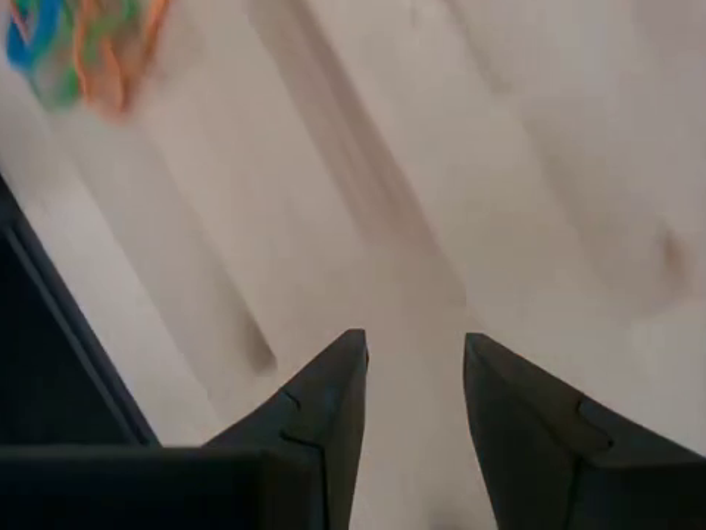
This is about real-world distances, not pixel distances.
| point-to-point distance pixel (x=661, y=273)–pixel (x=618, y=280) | 1.4cm |
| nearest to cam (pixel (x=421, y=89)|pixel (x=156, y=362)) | Pixel (x=421, y=89) |
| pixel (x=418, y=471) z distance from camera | 21.0cm |
